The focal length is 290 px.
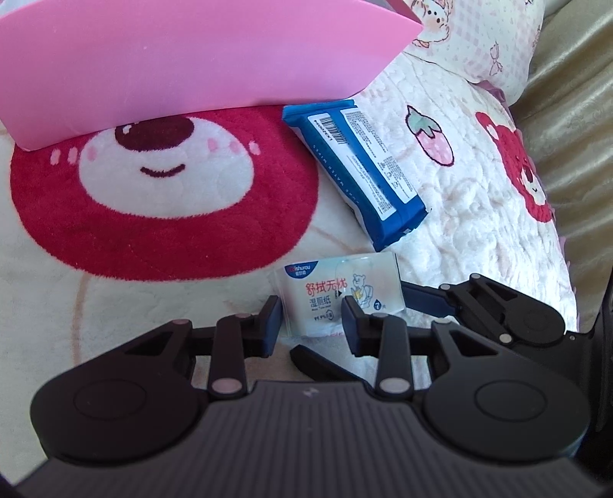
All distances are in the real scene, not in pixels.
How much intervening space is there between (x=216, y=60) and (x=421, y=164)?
0.209m

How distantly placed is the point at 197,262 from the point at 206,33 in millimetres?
122

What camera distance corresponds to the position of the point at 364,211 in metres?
0.189

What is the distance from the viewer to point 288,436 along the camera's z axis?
0.045m

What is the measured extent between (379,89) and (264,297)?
9.86 inches

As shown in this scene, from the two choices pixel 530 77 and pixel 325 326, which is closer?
pixel 325 326

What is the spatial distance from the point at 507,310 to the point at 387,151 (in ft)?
0.503

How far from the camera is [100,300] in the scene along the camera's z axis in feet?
0.374

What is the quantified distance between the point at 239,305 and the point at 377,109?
0.748 ft

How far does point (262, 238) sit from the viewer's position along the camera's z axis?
168 mm

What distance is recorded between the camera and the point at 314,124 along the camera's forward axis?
18.9cm

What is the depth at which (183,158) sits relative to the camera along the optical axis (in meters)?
0.160

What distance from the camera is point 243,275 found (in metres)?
0.155

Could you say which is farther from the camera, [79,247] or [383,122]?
[383,122]

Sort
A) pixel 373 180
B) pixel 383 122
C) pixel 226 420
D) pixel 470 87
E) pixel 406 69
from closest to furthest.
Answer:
pixel 226 420 < pixel 373 180 < pixel 383 122 < pixel 406 69 < pixel 470 87

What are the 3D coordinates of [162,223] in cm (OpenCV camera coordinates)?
(-8.1, -0.7, 14.3)

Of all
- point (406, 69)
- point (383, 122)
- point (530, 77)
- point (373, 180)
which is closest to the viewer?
point (373, 180)

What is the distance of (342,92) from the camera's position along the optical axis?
0.724 ft

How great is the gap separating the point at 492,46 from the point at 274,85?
501 mm

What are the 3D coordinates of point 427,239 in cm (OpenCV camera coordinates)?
(10.0, 0.2, 22.8)

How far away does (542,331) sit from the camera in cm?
11.4

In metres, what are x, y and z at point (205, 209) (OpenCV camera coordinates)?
(-0.060, -0.015, 0.157)

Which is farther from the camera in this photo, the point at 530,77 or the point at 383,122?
the point at 530,77
